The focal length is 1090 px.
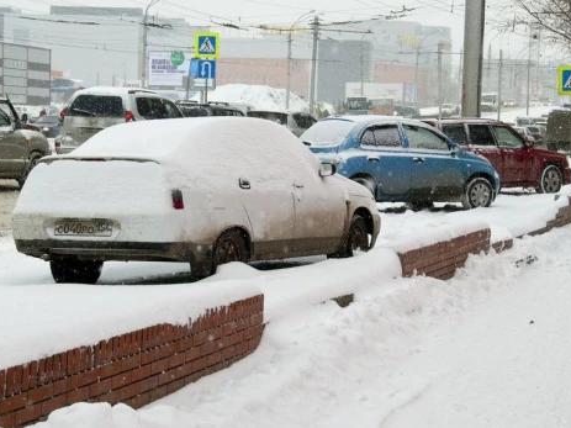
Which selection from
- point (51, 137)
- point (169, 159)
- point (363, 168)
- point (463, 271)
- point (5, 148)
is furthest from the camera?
point (51, 137)

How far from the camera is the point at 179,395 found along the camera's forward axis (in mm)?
5513

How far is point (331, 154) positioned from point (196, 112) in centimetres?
1540

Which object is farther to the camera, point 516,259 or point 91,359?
point 516,259

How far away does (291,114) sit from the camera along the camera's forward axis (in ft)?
115

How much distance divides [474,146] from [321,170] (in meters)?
12.7

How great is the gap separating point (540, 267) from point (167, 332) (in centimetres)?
800

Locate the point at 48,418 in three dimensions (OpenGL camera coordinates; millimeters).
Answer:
(-917, -793, -4246)

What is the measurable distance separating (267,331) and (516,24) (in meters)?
34.2

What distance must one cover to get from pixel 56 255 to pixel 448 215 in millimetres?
9275

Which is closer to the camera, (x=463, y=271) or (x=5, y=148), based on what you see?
(x=463, y=271)

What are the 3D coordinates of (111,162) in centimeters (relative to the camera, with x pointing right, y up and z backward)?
(-133, 40, -840)

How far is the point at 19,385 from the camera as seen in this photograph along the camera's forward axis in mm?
4296

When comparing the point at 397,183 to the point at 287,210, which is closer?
the point at 287,210

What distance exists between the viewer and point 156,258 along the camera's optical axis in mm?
8233

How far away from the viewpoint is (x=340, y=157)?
54.7ft

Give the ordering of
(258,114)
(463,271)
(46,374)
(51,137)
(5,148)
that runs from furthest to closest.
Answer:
(51,137) > (258,114) > (5,148) > (463,271) > (46,374)

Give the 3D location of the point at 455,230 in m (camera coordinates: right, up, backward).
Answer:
(1.67, -0.16, -10.66)

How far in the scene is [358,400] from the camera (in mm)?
6151

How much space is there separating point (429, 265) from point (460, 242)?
0.93 m

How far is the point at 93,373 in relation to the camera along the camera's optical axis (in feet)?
15.8

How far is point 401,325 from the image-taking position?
8050 mm

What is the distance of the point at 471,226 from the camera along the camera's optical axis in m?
11.1
